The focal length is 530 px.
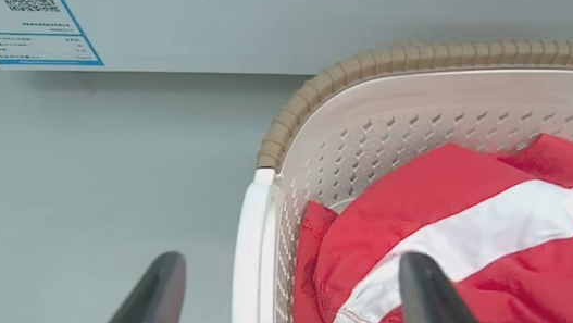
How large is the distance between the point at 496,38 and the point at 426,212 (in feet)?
0.394

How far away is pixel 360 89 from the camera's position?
0.248 metres

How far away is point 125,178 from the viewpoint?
373mm

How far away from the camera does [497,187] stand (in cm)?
27.6

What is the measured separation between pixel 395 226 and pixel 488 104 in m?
0.077

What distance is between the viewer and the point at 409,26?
319mm

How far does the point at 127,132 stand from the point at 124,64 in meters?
0.056

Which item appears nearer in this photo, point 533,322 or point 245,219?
point 245,219

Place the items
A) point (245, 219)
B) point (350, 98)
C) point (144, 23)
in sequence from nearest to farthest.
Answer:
point (245, 219) → point (350, 98) → point (144, 23)

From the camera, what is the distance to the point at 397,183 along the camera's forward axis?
286 millimetres

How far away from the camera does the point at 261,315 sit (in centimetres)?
18.5

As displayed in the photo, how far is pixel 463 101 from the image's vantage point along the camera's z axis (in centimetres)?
27.1

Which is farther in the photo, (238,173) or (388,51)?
(238,173)

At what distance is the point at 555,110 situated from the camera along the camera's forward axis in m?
0.283

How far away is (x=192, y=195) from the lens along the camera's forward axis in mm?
372

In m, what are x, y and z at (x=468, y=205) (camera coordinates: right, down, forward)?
(0.095, 0.023, 0.278)

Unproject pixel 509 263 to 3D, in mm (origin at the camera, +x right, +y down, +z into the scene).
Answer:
(118, 54, 275)

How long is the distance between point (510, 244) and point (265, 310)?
15.5 cm

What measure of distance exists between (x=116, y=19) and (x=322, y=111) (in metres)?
0.143

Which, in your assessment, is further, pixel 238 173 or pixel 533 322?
pixel 238 173

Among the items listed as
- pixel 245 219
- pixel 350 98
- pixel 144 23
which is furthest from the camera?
pixel 144 23

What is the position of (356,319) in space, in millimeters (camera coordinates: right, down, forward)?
(36, 81, 266)

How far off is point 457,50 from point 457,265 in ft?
0.362
